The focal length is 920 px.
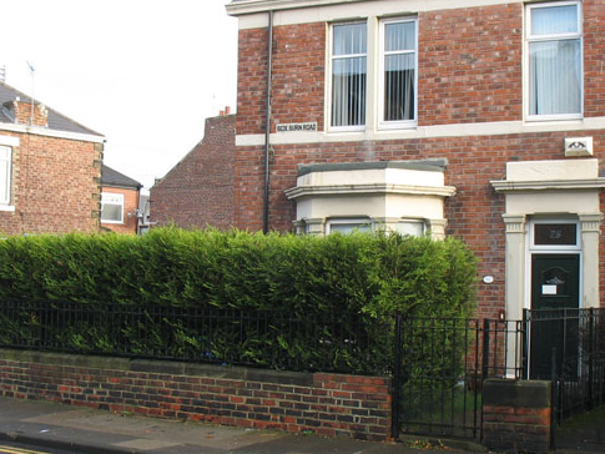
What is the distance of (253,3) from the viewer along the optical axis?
732 inches

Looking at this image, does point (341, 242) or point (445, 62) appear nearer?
point (341, 242)

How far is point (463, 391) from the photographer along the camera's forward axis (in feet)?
39.0

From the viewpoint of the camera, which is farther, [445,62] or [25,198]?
[25,198]

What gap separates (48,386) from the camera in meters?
13.7

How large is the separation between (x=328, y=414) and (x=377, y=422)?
0.65 metres

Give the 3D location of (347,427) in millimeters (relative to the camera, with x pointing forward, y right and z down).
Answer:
(10957, 539, 2405)

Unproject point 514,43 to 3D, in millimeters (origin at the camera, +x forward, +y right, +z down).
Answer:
(16512, 3808, -3303)

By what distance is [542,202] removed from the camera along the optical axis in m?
15.9

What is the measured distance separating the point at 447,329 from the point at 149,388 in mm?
4268

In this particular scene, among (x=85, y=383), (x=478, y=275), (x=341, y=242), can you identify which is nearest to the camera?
(x=341, y=242)

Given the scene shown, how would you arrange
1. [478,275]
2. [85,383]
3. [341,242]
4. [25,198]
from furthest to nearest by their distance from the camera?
1. [25,198]
2. [478,275]
3. [85,383]
4. [341,242]

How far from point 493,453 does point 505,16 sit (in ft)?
30.2

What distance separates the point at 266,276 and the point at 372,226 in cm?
500

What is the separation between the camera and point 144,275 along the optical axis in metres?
12.9

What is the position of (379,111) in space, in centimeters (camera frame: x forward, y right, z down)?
(1761, 148, -221)

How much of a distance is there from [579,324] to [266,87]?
846 centimetres

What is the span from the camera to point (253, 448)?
33.8 feet

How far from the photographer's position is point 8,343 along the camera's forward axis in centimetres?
1443

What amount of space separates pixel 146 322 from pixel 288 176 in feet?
20.0

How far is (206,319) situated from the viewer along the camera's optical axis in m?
12.3

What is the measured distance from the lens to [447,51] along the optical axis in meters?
17.0

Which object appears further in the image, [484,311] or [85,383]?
[484,311]
